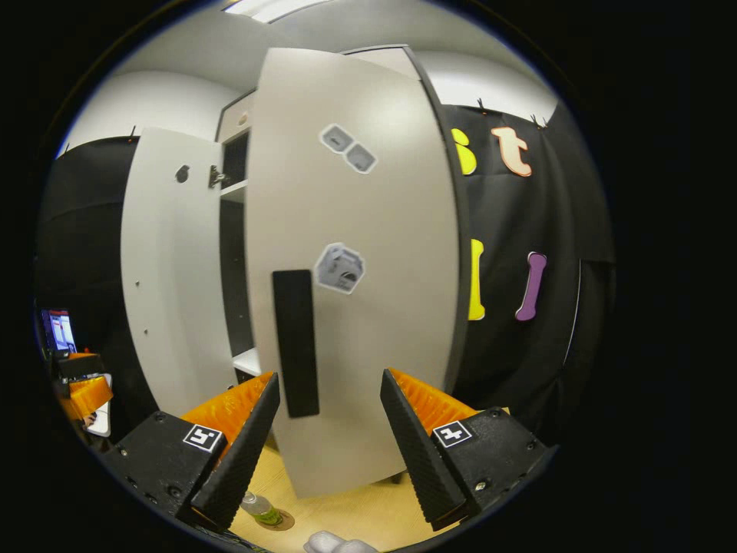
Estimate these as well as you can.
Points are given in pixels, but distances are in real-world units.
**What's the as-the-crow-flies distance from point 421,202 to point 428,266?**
96mm

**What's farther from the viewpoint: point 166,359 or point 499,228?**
point 499,228

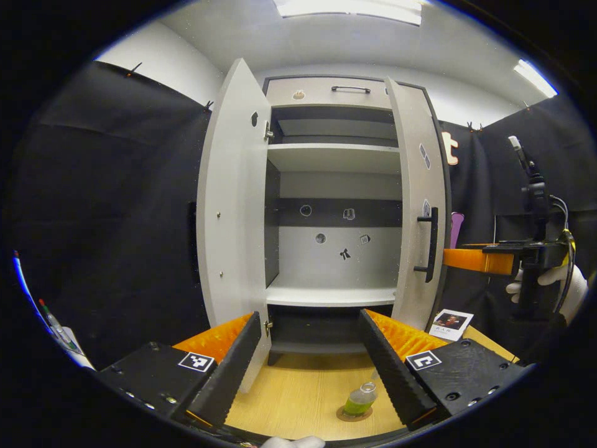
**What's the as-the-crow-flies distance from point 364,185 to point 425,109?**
387mm

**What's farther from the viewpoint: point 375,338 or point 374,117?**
point 374,117

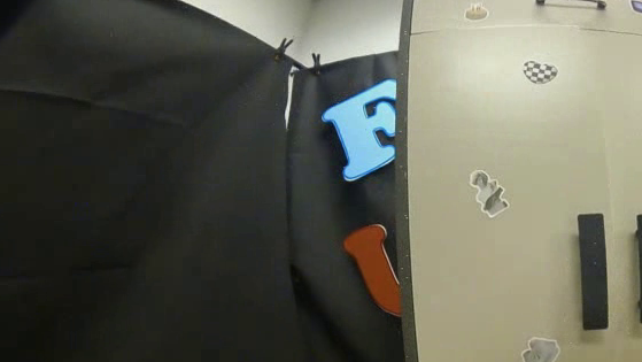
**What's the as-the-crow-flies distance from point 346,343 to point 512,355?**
785mm

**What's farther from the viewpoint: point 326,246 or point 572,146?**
point 326,246

